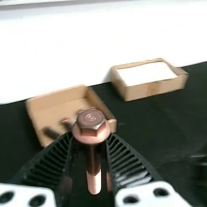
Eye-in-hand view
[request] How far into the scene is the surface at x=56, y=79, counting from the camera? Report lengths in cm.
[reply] 50.6 cm
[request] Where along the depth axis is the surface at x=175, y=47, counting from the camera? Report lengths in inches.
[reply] 23.1 in
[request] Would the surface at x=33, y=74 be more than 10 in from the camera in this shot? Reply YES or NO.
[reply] YES
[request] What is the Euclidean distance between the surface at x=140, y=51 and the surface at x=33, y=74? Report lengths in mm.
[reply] 292 mm
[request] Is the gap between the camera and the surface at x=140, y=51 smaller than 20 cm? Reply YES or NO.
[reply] NO
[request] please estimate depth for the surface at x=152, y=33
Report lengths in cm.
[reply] 52.4 cm
